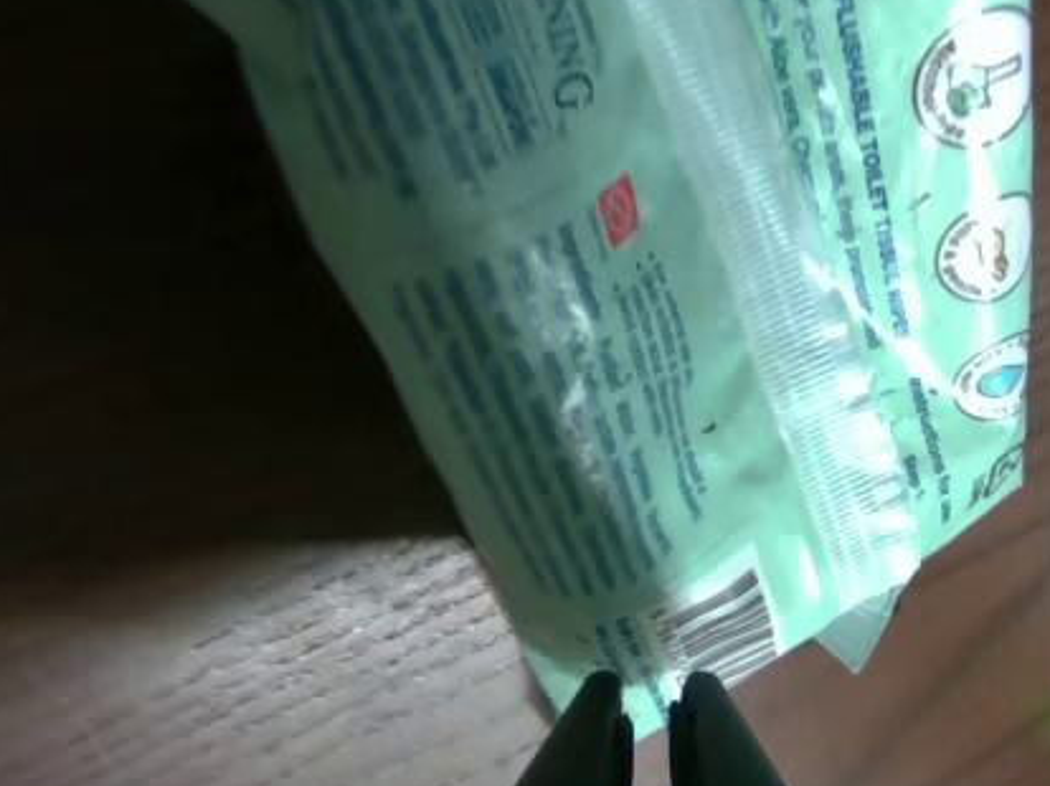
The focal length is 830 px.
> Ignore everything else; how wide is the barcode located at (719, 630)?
1.1 cm.
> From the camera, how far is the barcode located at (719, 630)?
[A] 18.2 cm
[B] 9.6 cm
[B] 9.6 cm
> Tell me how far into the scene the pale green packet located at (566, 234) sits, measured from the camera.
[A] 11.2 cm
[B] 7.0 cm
[B] 7.0 cm
